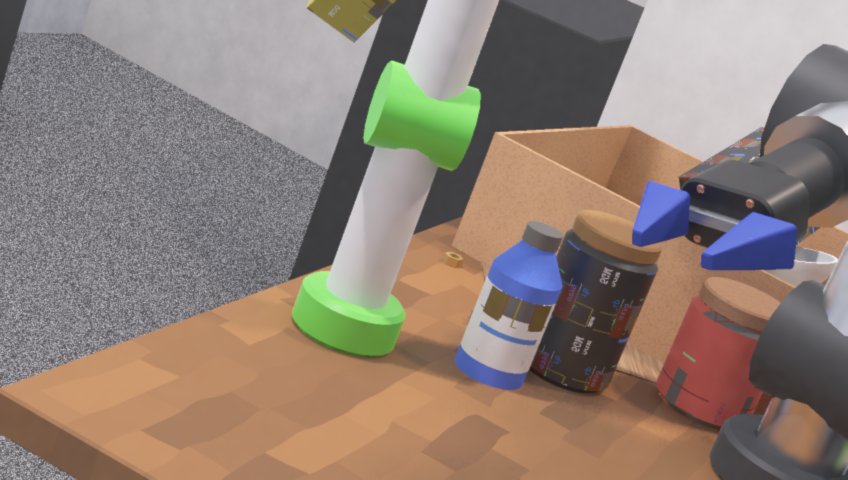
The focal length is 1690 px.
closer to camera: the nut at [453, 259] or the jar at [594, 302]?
The jar.
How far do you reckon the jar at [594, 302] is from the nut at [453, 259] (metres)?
0.25 metres.
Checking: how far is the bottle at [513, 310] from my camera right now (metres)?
1.31 metres.
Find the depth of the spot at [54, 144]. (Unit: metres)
4.16 metres.
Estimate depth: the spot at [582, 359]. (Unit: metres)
1.37 metres.
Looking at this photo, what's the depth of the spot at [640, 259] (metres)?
1.35 metres.
